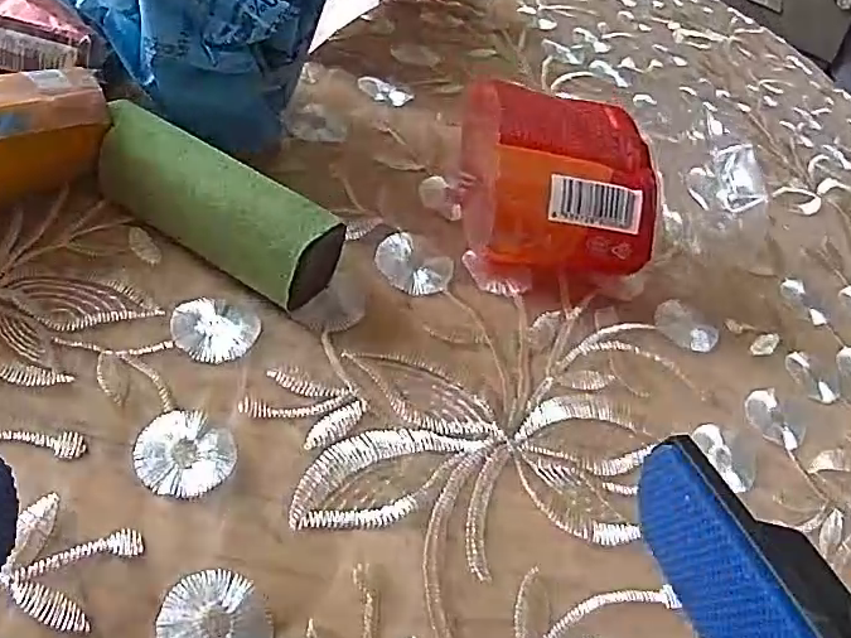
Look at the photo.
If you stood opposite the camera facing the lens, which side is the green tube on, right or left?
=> Right.
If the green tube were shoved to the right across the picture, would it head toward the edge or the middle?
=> The middle.
